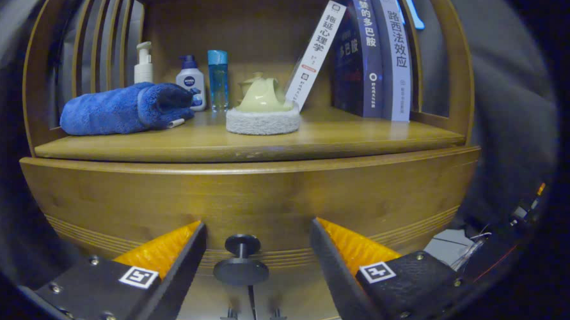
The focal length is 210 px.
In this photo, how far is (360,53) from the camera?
0.271 metres

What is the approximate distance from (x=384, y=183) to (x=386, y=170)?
0.043 feet

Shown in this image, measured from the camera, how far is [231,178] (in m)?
0.132

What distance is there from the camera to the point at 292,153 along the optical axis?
156mm

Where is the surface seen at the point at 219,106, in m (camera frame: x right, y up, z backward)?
(-0.129, 0.121, -0.391)

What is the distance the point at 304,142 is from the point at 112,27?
0.432 m

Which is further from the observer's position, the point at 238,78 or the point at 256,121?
the point at 238,78

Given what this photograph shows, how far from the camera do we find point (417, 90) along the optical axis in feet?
0.857

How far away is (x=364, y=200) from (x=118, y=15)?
1.751 feet

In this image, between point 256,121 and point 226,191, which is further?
point 256,121

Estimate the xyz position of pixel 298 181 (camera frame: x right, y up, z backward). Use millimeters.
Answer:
(9, -17, -140)

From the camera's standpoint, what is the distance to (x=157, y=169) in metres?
0.125

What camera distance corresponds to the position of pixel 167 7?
0.327 m

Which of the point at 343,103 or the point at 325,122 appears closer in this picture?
the point at 325,122

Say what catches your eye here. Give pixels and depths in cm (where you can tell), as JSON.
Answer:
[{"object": "wooden countertop", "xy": [342, 140], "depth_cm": 16.9}, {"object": "rolled blue towel", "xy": [125, 110], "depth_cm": 16.9}, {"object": "pale yellow teapot", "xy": [262, 94], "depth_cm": 18.8}, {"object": "small dark round knob", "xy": [241, 258]}]

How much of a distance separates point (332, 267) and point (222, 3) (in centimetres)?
59.3

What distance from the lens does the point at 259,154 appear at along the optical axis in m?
0.151

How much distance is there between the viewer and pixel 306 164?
14.5cm
